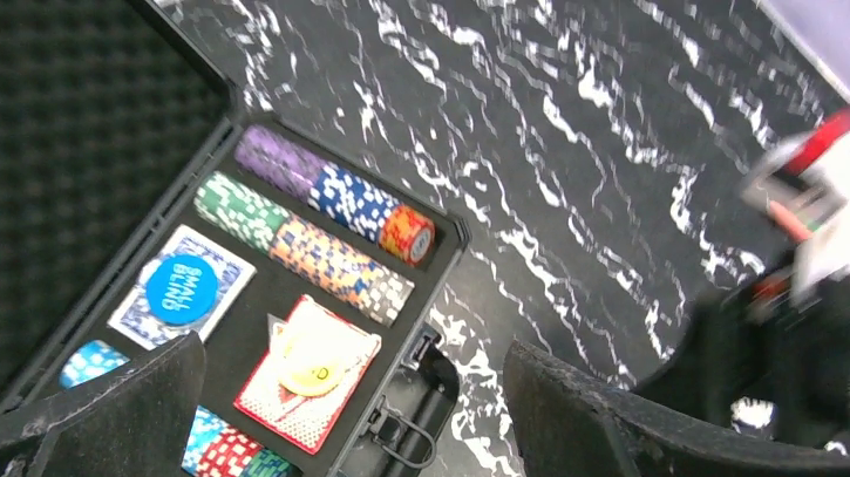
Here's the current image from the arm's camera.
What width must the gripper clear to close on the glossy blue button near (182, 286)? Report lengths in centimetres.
5.0 cm.
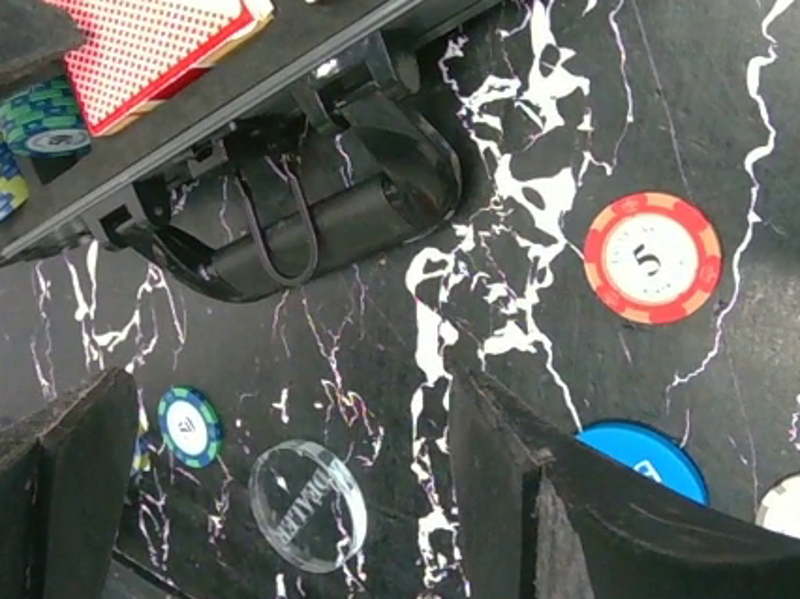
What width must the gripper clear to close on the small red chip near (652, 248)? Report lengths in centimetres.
3.8 cm.
